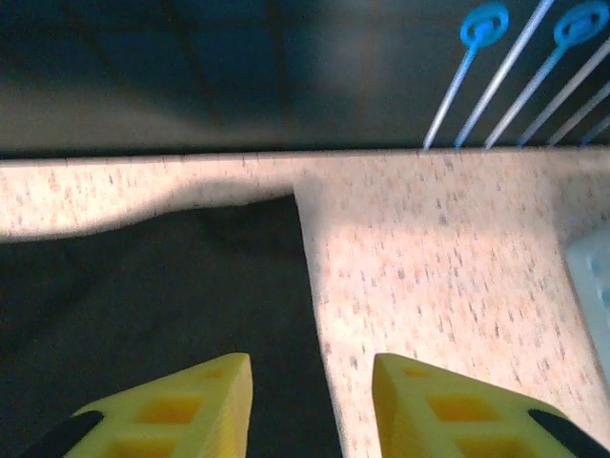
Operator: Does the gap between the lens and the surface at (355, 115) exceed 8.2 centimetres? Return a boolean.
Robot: True
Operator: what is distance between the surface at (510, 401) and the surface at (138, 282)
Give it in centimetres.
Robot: 18.4 centimetres.
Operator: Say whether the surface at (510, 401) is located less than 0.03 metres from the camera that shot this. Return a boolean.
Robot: False
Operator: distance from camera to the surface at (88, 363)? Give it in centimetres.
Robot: 18.9 centimetres.
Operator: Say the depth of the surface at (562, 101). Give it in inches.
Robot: 7.2 inches.
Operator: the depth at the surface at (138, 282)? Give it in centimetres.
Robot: 20.0 centimetres.
